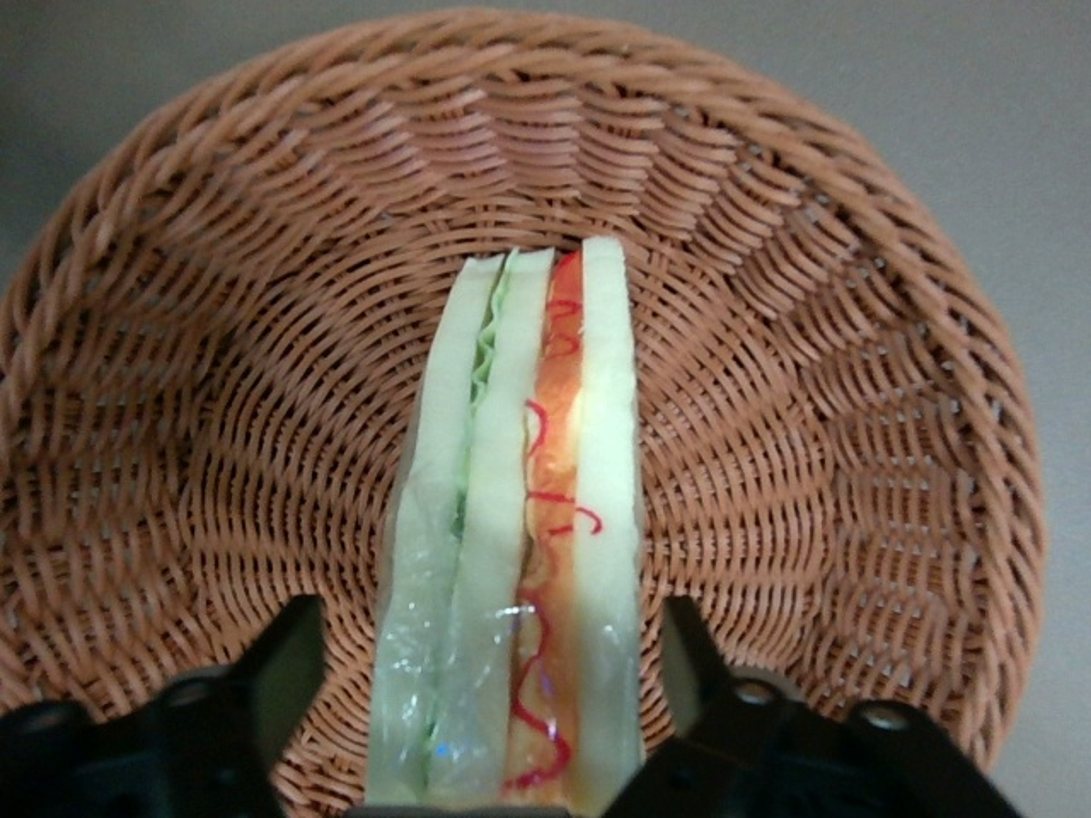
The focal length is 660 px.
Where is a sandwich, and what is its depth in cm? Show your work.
Location: (519, 546)
Endpoints: (392, 516), (641, 529)
Apparent size = sqrt((641 - 392)^2 + (529 - 516)^2) = 249 px
Real size ≈ 5.2 cm
Distance = focal length * real size / apparent size = 660 * 5.2 / 249 = 13.8 cm
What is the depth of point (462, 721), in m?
0.120
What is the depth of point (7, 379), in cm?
16.9
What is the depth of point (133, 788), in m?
0.087
